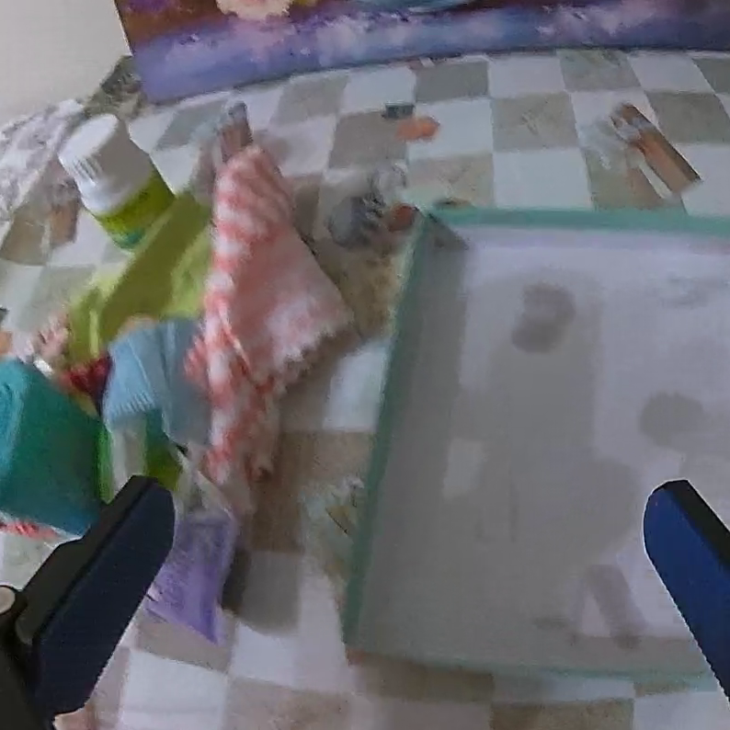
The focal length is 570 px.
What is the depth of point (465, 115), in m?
0.41
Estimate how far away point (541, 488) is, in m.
0.25
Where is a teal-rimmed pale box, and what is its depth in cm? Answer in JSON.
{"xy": [575, 362], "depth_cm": 28.0}
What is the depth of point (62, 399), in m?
0.26
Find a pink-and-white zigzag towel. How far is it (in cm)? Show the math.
Pixel: (273, 308)
Opposite edges: (204, 309), (342, 331)
Apparent size = sqrt((342 - 204)^2 + (331 - 309)^2) = 140 px
True size ≈ 7.4 cm
Distance = focal length * true size / apparent size = 570 * 7.4 / 140 = 30.1 cm
